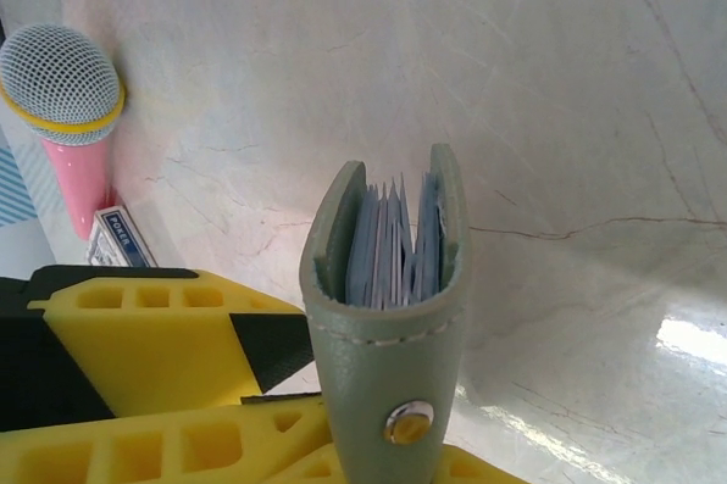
Horizontally speaking, is the credit cards at (388, 250) between the pink mic toy at (61, 92) and the left edge of the image? -> no
If a lamp at the camera lit two equally pale objects, which would get more light, the credit cards at (388, 250) or the pink mic toy at (61, 92)? -> the credit cards
Tap the pink mic toy at (61, 92) on its right side, camera view. Does the pink mic toy at (61, 92) end up farther or closer, relative to the credit cards at (388, 250)? -> farther
